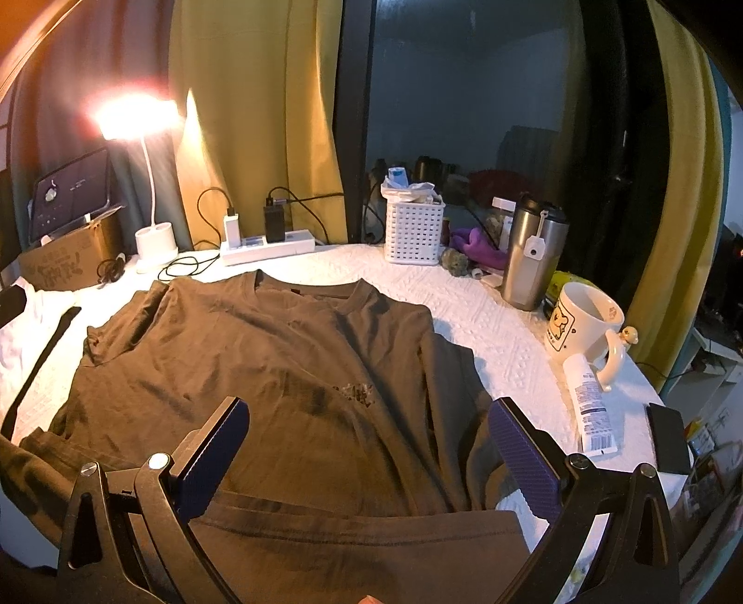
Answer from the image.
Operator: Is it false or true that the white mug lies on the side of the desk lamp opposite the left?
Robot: True.
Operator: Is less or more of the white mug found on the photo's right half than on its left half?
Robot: More.
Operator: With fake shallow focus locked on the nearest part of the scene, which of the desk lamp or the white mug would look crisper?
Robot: The white mug.
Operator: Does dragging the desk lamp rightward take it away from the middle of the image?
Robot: No.
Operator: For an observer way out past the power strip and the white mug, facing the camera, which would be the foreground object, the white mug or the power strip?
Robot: The power strip.
